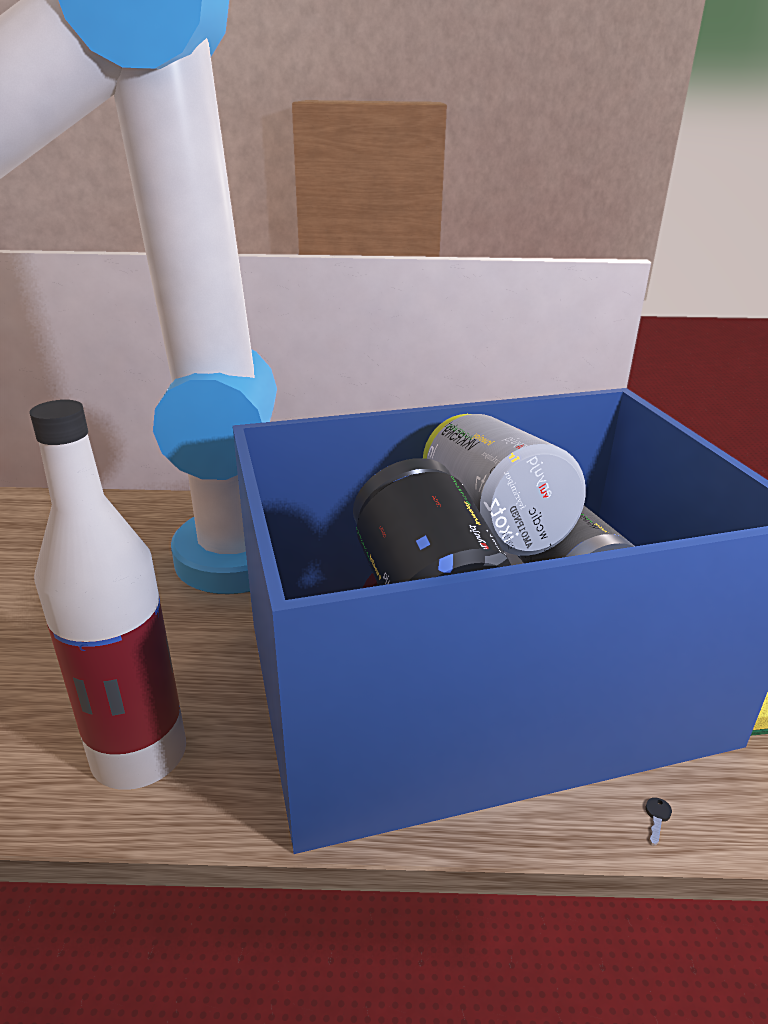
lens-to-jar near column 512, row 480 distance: 49.5 centimetres
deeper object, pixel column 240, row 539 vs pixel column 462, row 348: pixel column 462, row 348
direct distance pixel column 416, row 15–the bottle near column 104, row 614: 387.3 centimetres
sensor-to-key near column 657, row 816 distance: 53.4 centimetres
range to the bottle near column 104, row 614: 46.8 centimetres
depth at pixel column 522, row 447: 49.6 centimetres
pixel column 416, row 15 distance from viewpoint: 343.7 centimetres
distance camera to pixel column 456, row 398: 122.2 centimetres
